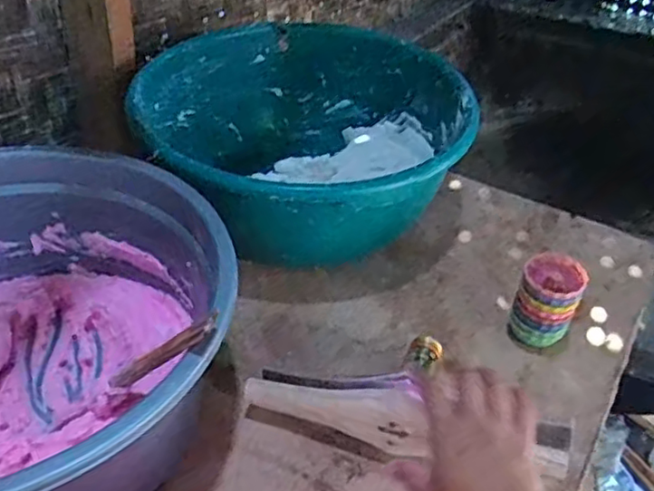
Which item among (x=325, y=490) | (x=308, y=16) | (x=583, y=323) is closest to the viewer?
(x=325, y=490)

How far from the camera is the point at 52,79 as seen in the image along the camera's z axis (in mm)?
913

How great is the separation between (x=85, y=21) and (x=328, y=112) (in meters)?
0.38

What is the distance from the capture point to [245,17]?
1.20 metres

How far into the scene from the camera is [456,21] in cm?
179.7

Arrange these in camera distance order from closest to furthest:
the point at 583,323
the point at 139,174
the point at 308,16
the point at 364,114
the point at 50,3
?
1. the point at 139,174
2. the point at 583,323
3. the point at 50,3
4. the point at 364,114
5. the point at 308,16

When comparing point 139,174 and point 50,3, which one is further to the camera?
point 50,3

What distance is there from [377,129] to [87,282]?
42.5 cm

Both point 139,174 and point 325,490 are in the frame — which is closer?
point 325,490

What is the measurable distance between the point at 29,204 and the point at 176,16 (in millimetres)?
453

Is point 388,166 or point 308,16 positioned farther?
point 308,16

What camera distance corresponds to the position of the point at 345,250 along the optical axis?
0.82m

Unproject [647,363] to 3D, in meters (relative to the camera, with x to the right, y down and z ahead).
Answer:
(0.733, 0.271, 1.483)

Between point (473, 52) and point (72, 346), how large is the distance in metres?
1.80

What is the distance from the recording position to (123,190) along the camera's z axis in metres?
0.69

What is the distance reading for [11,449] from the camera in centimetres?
52.3

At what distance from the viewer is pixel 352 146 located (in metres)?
0.87

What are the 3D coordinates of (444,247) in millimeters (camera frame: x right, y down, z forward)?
(157, 3, 870)

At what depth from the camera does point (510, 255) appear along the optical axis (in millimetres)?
861

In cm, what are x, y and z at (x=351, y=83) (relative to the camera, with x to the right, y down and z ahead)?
(3.8, -25.4, 101.8)

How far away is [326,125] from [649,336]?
3.066 feet

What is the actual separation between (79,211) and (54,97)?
0.29 m

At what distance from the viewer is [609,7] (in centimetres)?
183.7
